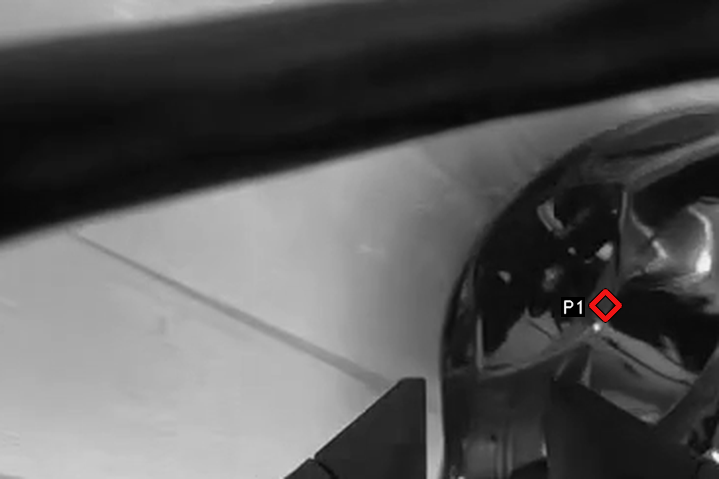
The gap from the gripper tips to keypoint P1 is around 0.044 meters.
